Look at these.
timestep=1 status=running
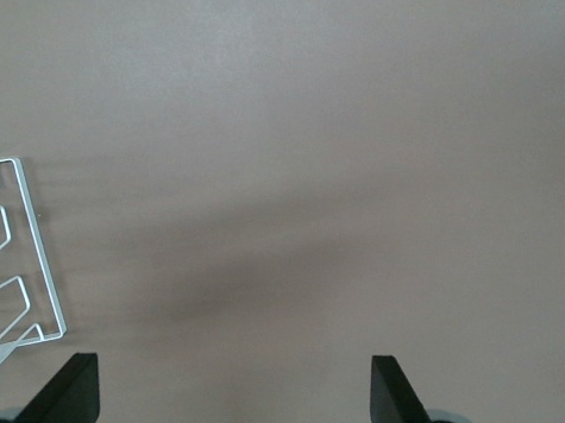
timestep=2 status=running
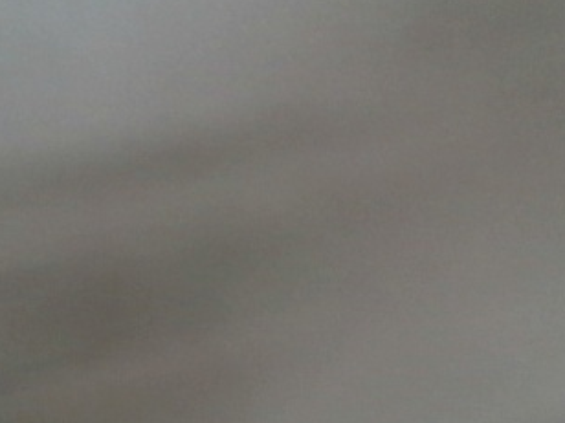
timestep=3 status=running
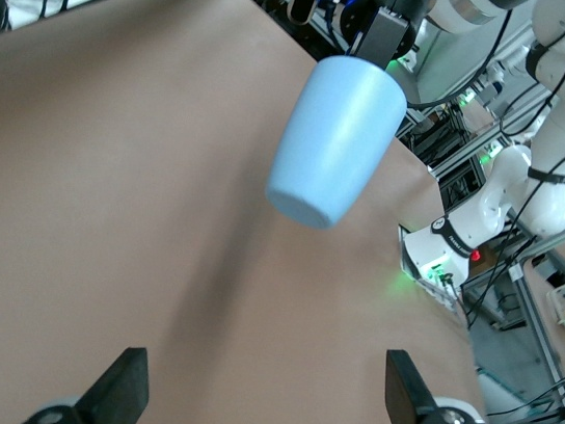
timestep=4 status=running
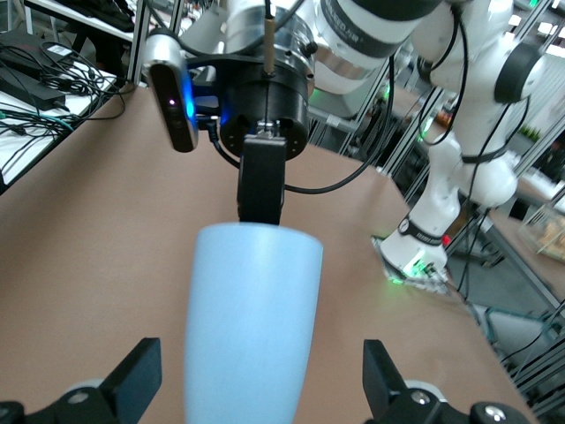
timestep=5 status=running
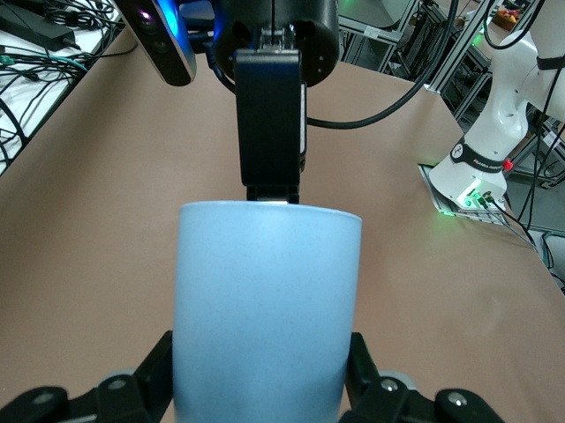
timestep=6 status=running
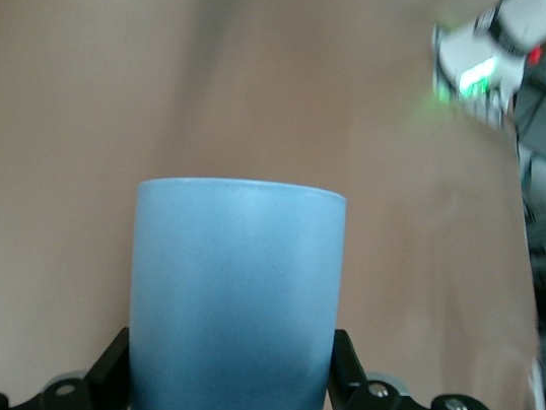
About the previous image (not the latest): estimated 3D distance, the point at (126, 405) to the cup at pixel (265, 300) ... 50 millimetres
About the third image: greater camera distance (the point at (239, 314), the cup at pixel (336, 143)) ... the point at (239, 314)
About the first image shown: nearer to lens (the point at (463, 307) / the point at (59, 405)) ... the point at (59, 405)
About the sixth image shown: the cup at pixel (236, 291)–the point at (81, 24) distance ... 560 millimetres
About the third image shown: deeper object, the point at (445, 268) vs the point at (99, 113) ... the point at (445, 268)
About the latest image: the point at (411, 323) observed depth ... 630 millimetres
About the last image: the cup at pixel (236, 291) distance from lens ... 108 millimetres
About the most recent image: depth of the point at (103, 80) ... 516 millimetres
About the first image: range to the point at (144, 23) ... 495 millimetres
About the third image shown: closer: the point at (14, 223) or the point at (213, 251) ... the point at (14, 223)
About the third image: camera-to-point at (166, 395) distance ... 473 millimetres
